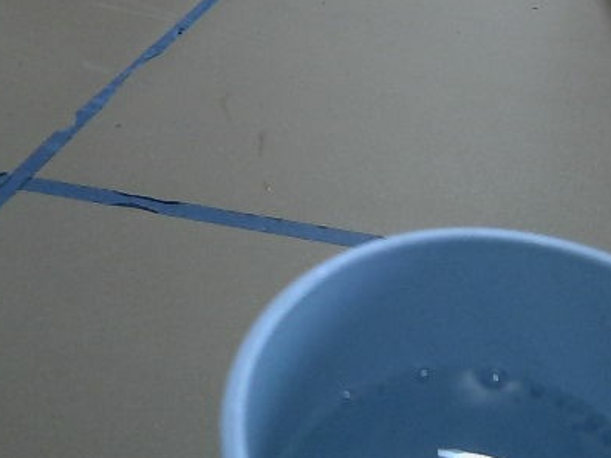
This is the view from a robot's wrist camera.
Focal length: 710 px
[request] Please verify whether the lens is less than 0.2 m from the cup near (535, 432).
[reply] Yes.
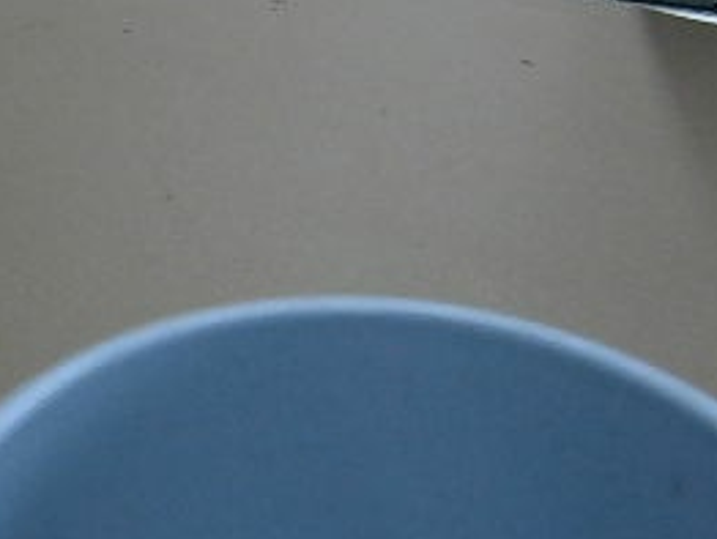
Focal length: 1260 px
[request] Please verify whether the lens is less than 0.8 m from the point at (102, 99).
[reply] Yes.
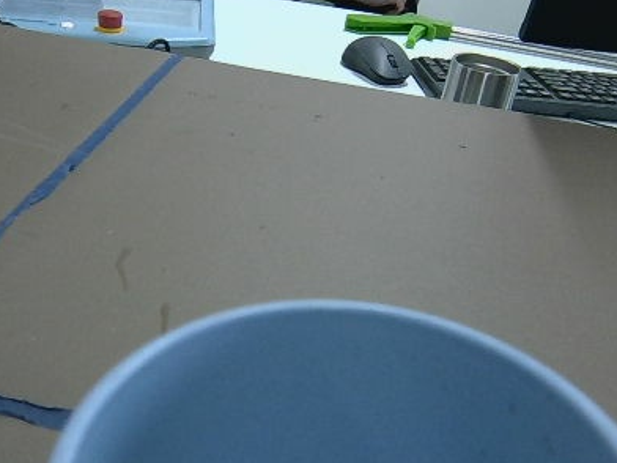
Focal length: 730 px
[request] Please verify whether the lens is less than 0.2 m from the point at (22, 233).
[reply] No.
